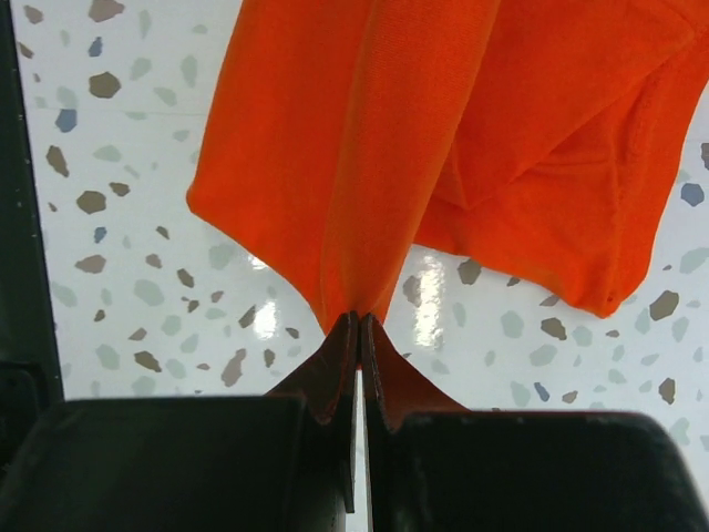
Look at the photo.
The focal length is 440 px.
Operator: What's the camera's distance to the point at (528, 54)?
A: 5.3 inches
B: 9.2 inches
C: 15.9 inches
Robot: B: 9.2 inches
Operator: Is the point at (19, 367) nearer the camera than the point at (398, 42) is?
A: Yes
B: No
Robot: B: No
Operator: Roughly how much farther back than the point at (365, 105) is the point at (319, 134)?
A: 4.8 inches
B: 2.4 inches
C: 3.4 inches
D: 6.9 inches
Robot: C: 3.4 inches
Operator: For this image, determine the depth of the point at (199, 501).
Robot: 1.2 inches.
